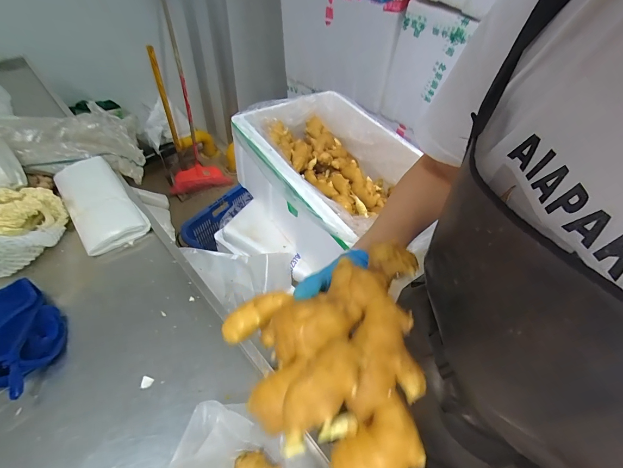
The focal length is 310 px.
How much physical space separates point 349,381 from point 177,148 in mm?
2004

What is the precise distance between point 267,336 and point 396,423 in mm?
160

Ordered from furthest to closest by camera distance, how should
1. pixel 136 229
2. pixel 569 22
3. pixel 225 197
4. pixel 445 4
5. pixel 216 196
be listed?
pixel 216 196
pixel 225 197
pixel 445 4
pixel 136 229
pixel 569 22

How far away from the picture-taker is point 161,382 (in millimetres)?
531

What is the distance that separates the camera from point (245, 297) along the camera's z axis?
75.0 cm

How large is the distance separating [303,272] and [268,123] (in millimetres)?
412

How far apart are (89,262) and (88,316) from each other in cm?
14.8

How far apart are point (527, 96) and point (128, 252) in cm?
75.5

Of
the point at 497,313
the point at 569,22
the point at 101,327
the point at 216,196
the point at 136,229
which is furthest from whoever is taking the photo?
the point at 216,196

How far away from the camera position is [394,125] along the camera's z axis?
1.34 m

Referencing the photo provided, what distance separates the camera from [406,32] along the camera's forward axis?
1126 millimetres

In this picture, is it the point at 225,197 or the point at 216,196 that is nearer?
the point at 225,197

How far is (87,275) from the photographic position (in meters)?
0.66

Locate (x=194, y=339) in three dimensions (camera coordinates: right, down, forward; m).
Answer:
(-0.222, 0.200, 0.578)

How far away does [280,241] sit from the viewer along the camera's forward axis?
870 mm

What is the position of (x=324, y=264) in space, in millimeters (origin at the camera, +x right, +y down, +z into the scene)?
(35, 80, 812)

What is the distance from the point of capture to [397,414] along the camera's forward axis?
0.25m

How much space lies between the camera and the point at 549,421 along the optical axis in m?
0.21

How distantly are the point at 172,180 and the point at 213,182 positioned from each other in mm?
308

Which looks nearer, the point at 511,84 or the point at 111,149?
the point at 511,84

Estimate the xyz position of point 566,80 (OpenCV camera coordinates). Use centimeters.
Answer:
(16.2, -9.7, 19.4)

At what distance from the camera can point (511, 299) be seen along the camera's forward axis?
0.809 ft

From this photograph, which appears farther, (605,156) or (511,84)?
(511,84)
